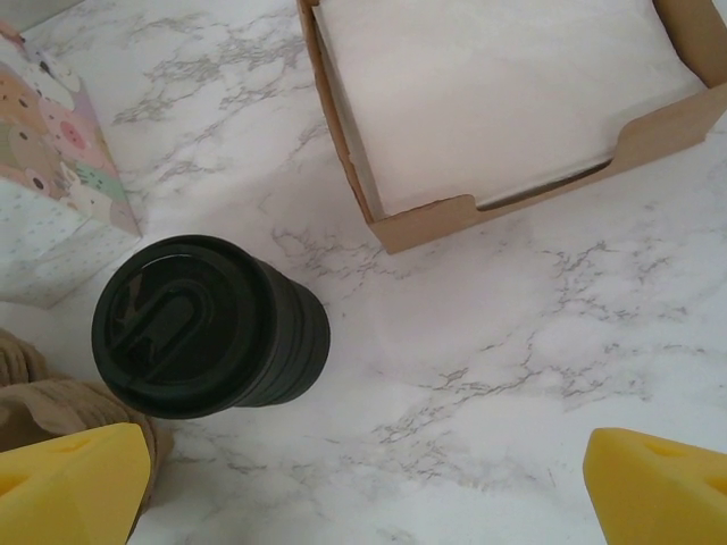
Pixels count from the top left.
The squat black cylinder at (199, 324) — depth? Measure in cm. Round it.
20 cm
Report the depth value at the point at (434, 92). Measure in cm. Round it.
29 cm
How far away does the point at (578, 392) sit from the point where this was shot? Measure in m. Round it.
0.26 m
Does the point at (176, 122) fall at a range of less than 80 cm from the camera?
yes
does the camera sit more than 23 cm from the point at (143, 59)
yes
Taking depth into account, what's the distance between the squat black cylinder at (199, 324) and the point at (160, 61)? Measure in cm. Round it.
33 cm
